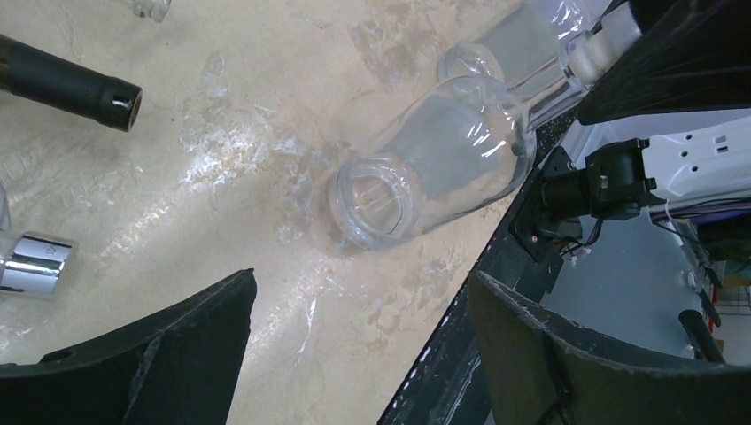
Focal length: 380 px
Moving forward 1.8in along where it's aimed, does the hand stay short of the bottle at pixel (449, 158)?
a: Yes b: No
a
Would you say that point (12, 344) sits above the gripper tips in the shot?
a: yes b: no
b
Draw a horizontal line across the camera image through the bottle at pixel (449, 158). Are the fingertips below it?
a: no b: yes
b
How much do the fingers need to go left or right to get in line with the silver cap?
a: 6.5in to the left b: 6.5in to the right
a
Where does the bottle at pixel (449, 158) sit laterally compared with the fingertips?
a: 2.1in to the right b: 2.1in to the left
a
